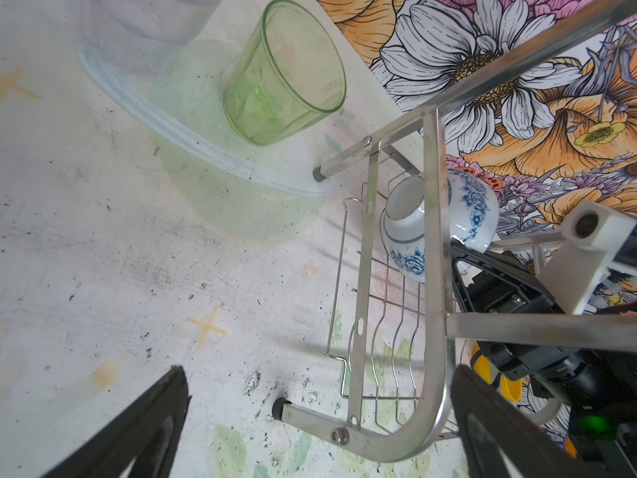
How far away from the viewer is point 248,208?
25.0 cm

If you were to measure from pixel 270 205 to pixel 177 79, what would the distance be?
12.6cm

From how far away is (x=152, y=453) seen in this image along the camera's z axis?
0.082 metres

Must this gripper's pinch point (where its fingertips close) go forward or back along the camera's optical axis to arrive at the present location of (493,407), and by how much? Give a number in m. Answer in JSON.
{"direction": "back", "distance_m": 0.020}

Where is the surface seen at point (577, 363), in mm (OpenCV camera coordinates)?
(225, 100, 235)

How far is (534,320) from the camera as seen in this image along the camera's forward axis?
121mm

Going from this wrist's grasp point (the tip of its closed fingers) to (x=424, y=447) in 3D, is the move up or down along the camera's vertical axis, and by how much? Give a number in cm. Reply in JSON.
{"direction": "down", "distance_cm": 5.4}

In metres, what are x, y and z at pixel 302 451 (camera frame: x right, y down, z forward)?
(-0.014, 0.180, 0.250)

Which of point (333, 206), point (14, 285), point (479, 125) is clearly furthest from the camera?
point (479, 125)

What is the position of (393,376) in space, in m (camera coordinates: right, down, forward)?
(0.098, 0.168, 0.357)

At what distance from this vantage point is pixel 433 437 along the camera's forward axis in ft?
0.467

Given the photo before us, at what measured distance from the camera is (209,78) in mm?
245

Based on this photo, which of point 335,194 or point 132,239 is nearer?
point 132,239

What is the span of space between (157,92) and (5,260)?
0.467ft

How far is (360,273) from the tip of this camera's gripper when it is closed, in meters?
0.135

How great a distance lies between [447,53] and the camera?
0.428 m

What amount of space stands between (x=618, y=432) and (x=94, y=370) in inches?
15.79

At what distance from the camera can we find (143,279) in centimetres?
18.5

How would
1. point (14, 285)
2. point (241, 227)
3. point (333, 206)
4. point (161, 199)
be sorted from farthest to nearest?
point (333, 206) → point (241, 227) → point (161, 199) → point (14, 285)

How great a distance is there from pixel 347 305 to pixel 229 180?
18.4 centimetres

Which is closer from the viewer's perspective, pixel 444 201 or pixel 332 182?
pixel 444 201

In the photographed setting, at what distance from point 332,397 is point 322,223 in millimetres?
173

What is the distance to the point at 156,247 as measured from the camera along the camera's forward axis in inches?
7.61

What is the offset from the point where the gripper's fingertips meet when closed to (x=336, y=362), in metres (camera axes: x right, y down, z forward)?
(0.019, 0.076, 0.199)

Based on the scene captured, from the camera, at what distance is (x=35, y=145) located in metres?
0.160

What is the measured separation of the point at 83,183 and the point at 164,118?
0.074 meters

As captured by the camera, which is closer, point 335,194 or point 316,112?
point 316,112
